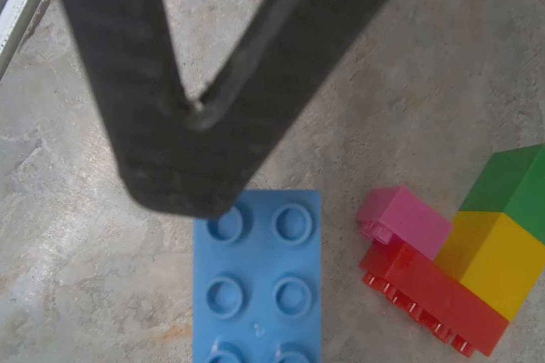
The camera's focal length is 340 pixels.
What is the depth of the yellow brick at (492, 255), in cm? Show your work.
Real size ≈ 3.9 cm
Edge pixels: (467, 289), (517, 223)
Size in pixels = √((517 - 467)² + (289 - 223)²) = 83 px
Distance = focal length × real size / size in pixels = 340 × 3.9 / 83 = 16.0 cm
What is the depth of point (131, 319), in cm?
18.0
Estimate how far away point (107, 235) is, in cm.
18.0
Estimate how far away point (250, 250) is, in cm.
8.8
